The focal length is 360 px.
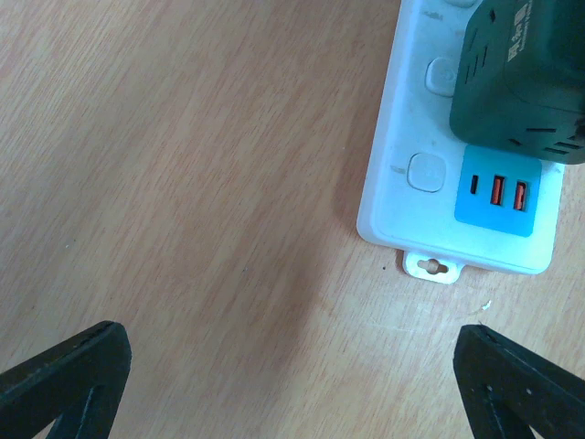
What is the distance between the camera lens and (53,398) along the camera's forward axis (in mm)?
67

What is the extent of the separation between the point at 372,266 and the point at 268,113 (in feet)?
0.29

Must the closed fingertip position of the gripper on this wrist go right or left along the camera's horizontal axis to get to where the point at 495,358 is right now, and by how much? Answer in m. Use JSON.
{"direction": "right", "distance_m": 0.044}

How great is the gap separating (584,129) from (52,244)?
0.21 m

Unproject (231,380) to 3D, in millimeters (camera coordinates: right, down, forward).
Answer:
(-26, 75, 163)

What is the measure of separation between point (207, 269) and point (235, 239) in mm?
19

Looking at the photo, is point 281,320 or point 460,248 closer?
point 460,248

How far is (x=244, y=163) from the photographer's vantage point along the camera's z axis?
172 millimetres

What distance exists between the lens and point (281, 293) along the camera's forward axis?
0.17 meters

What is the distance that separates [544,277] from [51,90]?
0.26 meters

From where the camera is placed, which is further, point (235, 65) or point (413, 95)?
point (235, 65)

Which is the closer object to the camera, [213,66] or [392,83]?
[392,83]

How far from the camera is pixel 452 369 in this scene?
0.554ft

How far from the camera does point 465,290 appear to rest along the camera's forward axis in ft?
0.57

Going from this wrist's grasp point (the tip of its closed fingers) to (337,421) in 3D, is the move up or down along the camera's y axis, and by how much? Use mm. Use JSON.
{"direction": "down", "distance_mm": 60}

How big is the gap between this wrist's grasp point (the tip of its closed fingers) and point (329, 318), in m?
0.08

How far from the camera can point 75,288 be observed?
0.16 meters

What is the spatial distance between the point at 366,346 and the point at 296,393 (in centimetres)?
3.9

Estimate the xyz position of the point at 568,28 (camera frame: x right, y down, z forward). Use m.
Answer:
(0.075, -0.050, 0.095)

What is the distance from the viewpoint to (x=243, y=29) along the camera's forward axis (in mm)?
178

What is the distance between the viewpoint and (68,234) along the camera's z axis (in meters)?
0.17

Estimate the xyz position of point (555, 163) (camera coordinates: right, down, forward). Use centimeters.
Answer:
(11.2, -2.3, 14.9)

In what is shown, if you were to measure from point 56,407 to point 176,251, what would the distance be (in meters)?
0.10

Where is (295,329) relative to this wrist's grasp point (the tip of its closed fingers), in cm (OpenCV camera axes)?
(0.2, 1.9, 7.1)

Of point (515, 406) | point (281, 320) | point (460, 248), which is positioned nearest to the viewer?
point (515, 406)

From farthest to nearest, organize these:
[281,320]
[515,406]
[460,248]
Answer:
[281,320] > [460,248] > [515,406]

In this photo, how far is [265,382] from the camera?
0.537 ft
